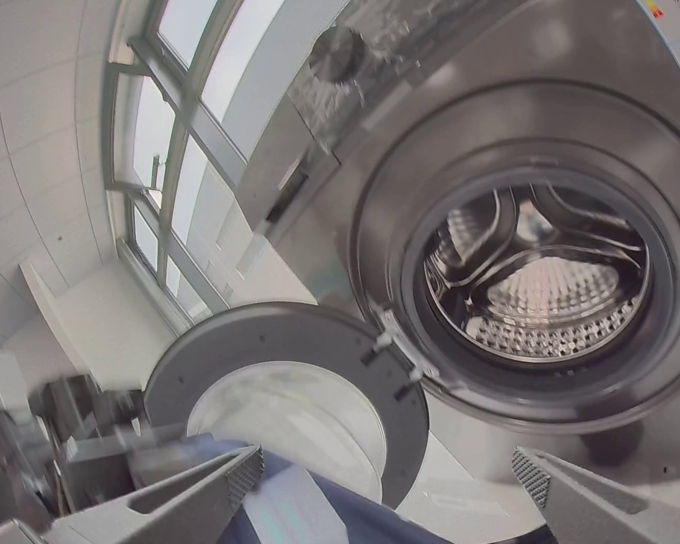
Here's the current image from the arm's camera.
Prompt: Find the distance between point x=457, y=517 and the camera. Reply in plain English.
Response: The range from the camera to point x=457, y=517 is 43.2 centimeters.

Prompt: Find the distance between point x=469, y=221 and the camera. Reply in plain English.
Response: The range from the camera to point x=469, y=221 is 52.6 centimeters.

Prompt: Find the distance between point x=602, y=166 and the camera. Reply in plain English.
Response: The range from the camera to point x=602, y=166 is 15.2 centimeters.

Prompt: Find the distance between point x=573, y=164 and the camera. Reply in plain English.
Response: The range from the camera to point x=573, y=164 is 16.6 centimeters.

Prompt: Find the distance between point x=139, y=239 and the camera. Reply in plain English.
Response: The range from the camera to point x=139, y=239 is 331.0 centimeters.

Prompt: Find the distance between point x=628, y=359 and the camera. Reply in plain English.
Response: The range from the camera to point x=628, y=359 is 19.1 centimeters.

